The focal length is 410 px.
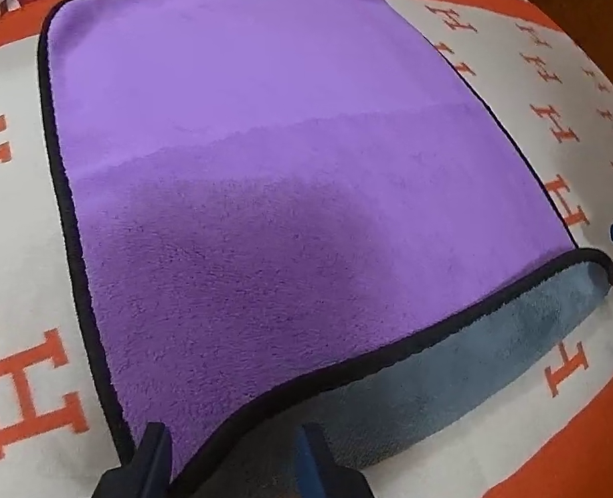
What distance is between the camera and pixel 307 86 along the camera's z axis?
239mm

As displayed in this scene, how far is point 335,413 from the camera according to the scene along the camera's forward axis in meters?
0.138

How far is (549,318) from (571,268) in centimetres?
4.1

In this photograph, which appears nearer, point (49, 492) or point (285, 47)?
point (49, 492)

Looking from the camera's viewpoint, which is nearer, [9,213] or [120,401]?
[120,401]

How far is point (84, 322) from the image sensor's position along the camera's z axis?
0.144m

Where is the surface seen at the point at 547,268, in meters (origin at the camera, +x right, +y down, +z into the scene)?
(0.137, 0.004, 0.205)

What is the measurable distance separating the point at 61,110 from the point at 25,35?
122mm

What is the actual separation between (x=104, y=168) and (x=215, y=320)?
0.307 ft

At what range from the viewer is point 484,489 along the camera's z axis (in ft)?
0.509

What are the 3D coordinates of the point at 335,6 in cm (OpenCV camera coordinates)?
(3.4, -20.4, 30.3)

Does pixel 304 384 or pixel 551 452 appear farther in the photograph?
pixel 551 452

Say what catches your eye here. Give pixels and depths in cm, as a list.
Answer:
- towel (284, 227): 18.6 cm

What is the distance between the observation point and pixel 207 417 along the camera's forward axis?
13.9 centimetres

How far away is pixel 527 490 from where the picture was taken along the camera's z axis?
6.29 inches

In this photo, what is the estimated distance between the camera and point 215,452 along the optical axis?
0.107m

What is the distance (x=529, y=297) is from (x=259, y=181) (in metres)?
0.148

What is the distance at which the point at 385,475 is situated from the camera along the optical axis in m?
0.148
